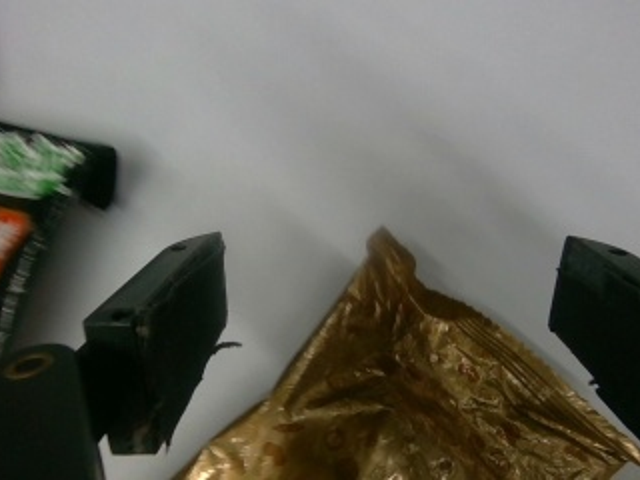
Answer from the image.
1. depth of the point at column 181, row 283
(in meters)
0.079 meters
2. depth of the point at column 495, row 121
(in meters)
0.163 meters
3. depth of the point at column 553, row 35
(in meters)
0.171 meters
